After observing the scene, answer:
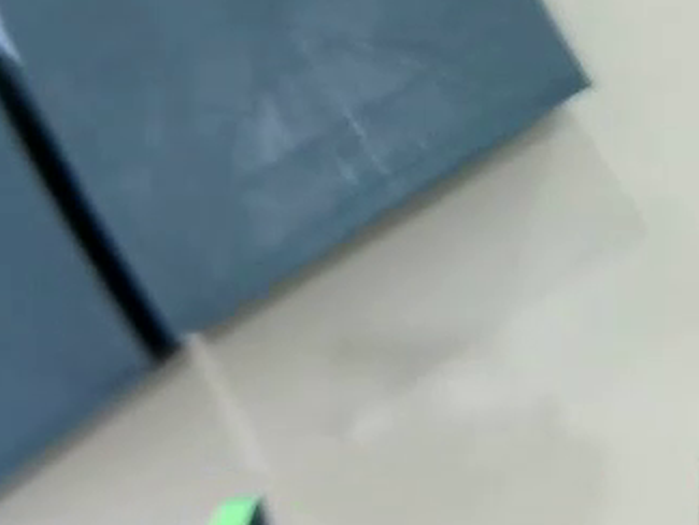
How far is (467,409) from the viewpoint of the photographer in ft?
1.21

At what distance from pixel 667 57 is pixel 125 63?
0.28 m

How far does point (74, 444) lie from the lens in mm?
394

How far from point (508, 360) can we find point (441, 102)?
131mm

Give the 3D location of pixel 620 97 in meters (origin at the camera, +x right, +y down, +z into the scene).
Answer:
(0.140, -0.087, 0.384)

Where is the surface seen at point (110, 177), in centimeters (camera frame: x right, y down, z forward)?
(-10.4, -3.6, 32.7)

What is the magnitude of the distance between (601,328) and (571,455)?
64 mm

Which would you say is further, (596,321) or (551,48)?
(596,321)

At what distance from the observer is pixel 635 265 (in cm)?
37.0

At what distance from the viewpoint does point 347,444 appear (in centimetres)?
37.5

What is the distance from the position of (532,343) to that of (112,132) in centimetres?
21.9

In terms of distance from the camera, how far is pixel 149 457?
387 millimetres

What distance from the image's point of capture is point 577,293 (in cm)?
37.2

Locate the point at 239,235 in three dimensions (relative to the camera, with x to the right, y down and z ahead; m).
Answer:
(-0.047, -0.011, 0.328)

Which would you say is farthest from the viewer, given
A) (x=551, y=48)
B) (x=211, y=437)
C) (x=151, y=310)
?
(x=211, y=437)

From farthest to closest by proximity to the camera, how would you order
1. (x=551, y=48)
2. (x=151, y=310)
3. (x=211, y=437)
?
(x=211, y=437), (x=151, y=310), (x=551, y=48)

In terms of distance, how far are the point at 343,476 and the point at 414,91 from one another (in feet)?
0.61

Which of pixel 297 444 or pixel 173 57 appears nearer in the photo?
pixel 173 57

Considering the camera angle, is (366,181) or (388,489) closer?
(366,181)

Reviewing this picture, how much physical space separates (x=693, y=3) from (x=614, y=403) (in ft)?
0.74

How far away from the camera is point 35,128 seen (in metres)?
0.35

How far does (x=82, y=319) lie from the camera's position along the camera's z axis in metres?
0.33

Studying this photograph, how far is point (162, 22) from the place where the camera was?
32.4cm
